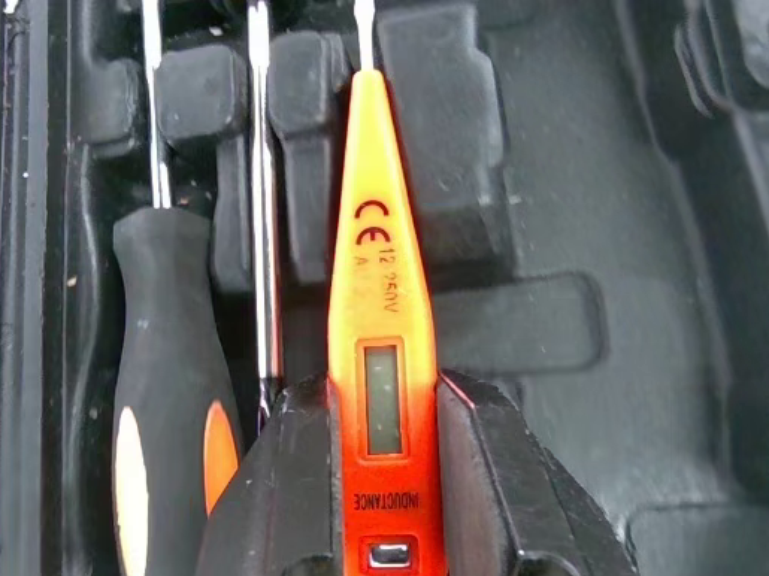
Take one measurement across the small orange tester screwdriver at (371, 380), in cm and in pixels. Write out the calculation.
Physical size ≈ 1.7 cm
Edges: (329, 383), (436, 377)
Size in the image = √((436 - 329)² + (383 - 377)²) = 107 px
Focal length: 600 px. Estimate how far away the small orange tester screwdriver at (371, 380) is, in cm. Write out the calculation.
Distance from the camera = focal length · physical size / size in the image = 600 · 1.7 / 107 = 9.5 cm
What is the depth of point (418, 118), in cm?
10.5
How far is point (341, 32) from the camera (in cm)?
11.9
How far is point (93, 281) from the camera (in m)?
0.12
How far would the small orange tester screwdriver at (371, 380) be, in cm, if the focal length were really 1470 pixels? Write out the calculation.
Distance from the camera = focal length · physical size / size in the image = 1470 · 1.7 / 107 = 23.4 cm
